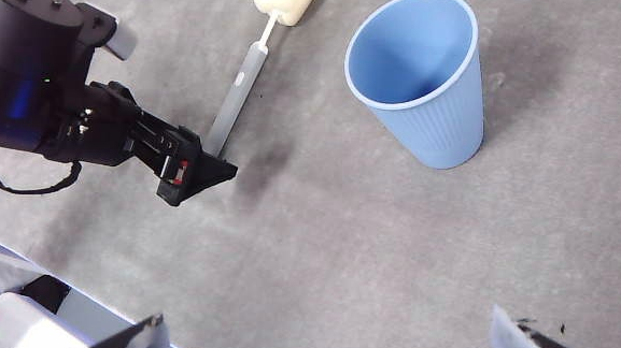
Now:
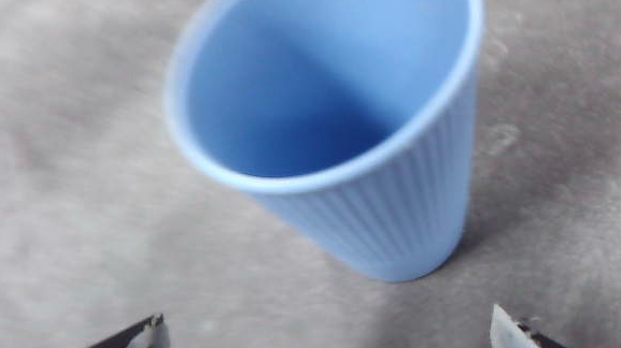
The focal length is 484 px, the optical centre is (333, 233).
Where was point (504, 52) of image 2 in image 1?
[490, 32]
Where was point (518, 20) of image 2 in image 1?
[495, 13]
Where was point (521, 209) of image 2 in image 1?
[512, 116]
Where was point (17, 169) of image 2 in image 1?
hidden
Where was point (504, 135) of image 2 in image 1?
[497, 79]
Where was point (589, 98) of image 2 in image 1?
[540, 51]
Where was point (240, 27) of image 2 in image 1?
[365, 47]
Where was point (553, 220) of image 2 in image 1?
[530, 118]
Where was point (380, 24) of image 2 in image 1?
[428, 33]
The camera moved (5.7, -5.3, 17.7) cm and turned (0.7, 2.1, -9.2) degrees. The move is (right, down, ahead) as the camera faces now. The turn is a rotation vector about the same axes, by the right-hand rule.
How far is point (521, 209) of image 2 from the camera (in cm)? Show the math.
Match in image 1: (512, 116)
Lens distortion: small
With the camera's turn undone = (512, 116) rotated by (-0.7, -2.1, 9.2) degrees = (507, 152)
Parallax in y = 152 - 209 = -57 px
Pixels from centre = 152 - 233 = -81 px
Depth = (focal length × move down - pixels from centre × move ahead) / parallax = (484 × (-5.3) - (-81) × 17.7) / (-57) = (-2565.2 - (-1433.7)) / (-57) = -1131.5 / (-57) = 19.9 cm
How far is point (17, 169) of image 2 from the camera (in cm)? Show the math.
Match in image 1: hidden, so can't triangulate
Depth ≈ 32.0 cm
